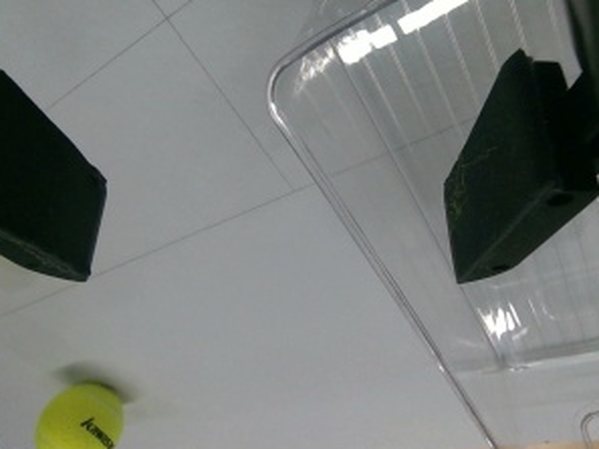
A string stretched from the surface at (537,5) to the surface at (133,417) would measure 44.8 cm.
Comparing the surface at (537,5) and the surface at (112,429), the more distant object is the surface at (112,429).
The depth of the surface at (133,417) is 42.1 cm.
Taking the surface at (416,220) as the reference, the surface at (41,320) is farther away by 11.8 cm.
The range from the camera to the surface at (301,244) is 23.2 cm.
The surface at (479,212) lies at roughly 8.7 cm from the camera.
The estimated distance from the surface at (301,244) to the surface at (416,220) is 6.1 cm.
